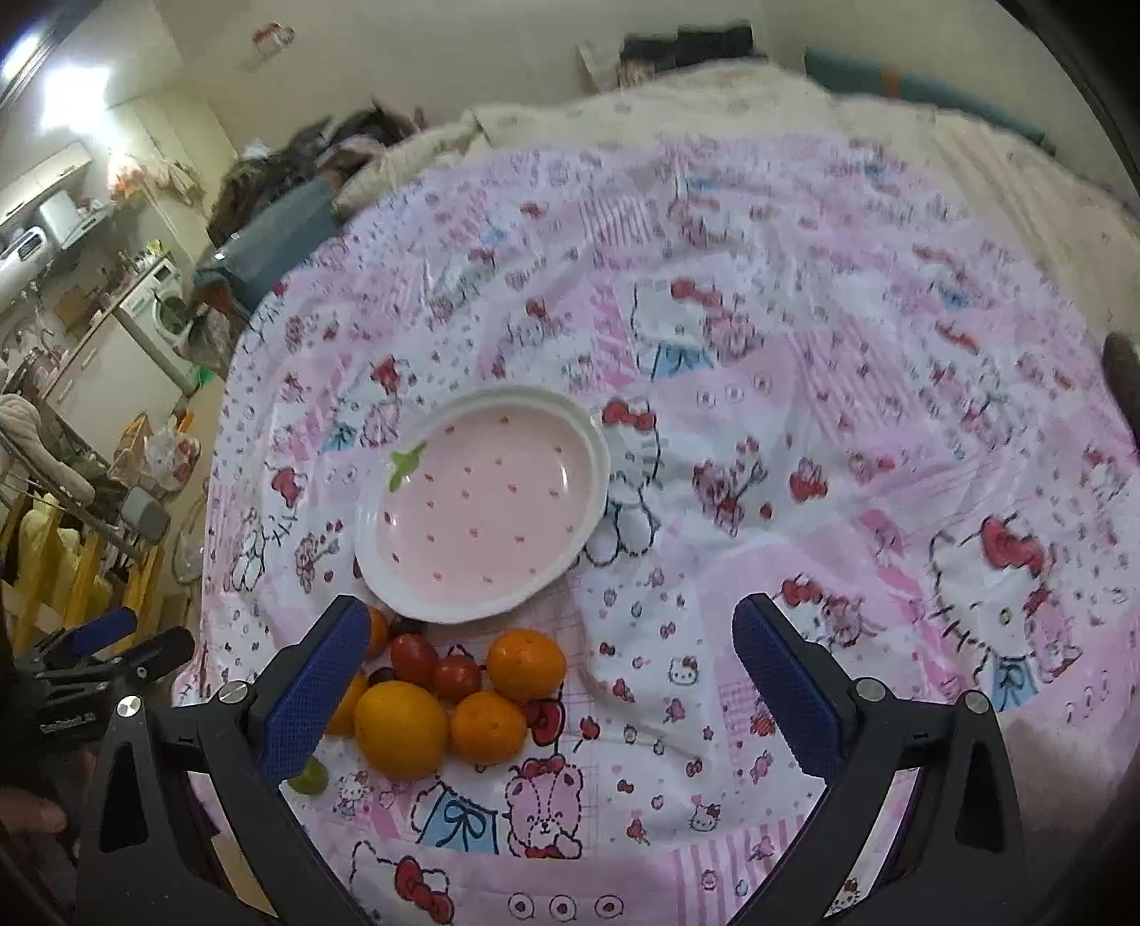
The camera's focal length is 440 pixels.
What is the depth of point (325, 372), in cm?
47.9
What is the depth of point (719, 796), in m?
0.158
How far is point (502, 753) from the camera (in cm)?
20.2
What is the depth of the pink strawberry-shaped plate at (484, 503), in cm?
31.2
